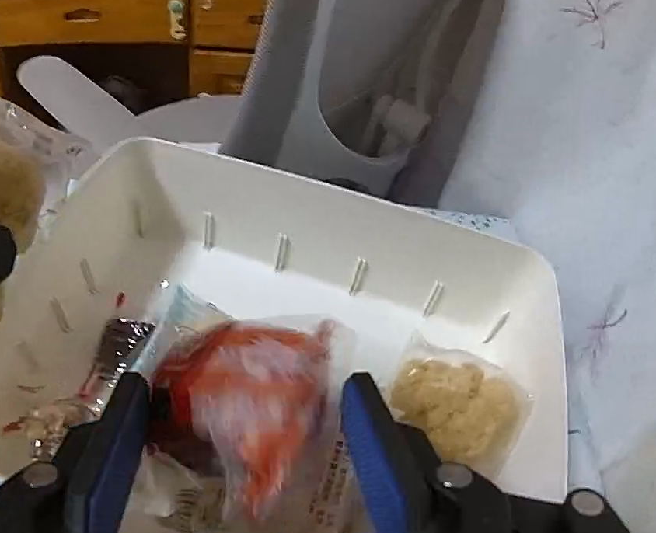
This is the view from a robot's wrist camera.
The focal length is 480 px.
<question>Figure out whether the surface at (486, 141) or the surface at (506, 346) is nearer the camera.</question>
<answer>The surface at (506, 346)</answer>
<question>Figure out whether the surface at (585, 408) or the surface at (514, 177) is nearer the camera.</question>
<answer>The surface at (585, 408)</answer>
<question>Give me the range from the camera to the white bin at pixel (515, 259). Measure in mm.</question>
<answer>307 millimeters</answer>
<question>depth of the surface at (468, 254)
Measure in mm.</question>
<answer>315 millimeters</answer>
<question>Estimate the distance from the camera to the surface at (362, 332). Measure in mm.</question>
<answer>343 millimeters</answer>
<question>Quick one: depth of the surface at (606, 309)? Measure in mm.</question>
<answer>342 millimeters</answer>
<question>What's the straight distance from the white bin at pixel (515, 259) over to the surface at (585, 408)? Measure in mm.</question>
<answer>138 millimeters</answer>
